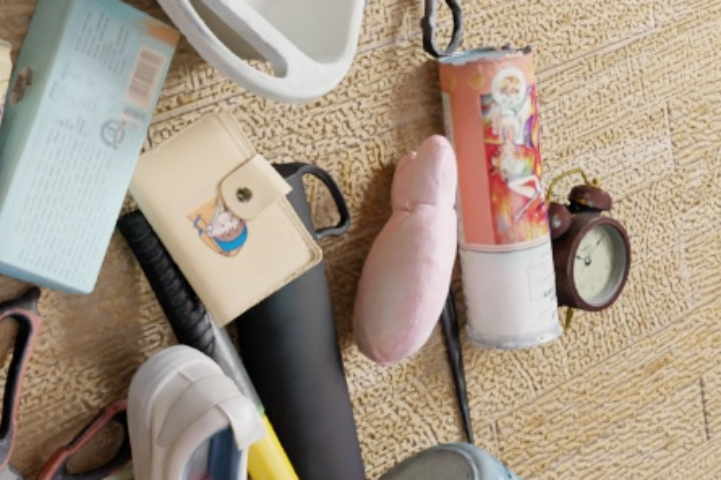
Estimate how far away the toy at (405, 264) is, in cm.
101.7
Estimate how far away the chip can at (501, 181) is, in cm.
108.6
